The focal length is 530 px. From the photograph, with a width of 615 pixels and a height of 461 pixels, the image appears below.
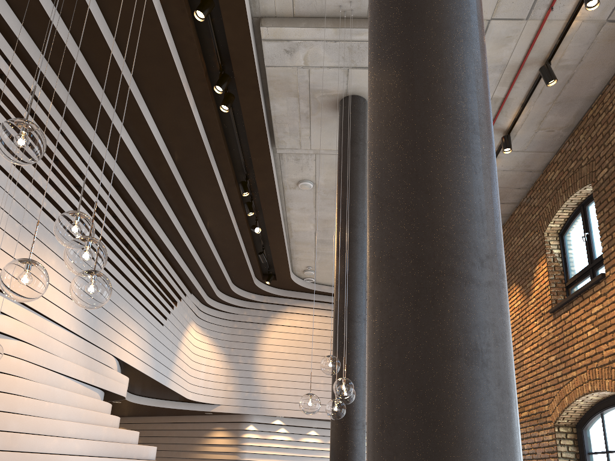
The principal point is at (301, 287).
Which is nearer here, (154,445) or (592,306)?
(592,306)

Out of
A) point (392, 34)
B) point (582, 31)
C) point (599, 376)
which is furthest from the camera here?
point (599, 376)

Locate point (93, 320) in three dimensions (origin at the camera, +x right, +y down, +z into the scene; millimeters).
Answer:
(-2780, 442, 7078)

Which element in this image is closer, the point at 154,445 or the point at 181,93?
the point at 181,93

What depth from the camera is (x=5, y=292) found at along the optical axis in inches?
77.2

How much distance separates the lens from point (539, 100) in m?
6.97

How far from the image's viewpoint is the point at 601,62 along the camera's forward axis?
6.31 meters

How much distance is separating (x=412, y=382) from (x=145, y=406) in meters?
12.3

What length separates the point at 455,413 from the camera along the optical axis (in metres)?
1.18

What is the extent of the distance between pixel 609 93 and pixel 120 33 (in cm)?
588

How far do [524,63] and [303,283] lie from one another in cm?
825

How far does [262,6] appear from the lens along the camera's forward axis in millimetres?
5768

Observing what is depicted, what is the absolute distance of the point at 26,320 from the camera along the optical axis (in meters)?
5.54

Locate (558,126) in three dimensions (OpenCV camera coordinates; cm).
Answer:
(363, -227, 747)

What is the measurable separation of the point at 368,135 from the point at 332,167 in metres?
7.25

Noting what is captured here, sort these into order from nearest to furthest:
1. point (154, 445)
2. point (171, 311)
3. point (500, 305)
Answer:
point (500, 305), point (171, 311), point (154, 445)

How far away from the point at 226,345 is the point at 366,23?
922cm

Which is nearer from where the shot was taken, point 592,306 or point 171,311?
point 592,306

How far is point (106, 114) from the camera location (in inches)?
256

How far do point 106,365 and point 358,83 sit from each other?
520 centimetres

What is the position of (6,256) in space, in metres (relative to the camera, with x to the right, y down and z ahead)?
(-2.84, -0.30, 5.11)

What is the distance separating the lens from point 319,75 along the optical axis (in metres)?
6.54

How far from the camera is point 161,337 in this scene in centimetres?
1010
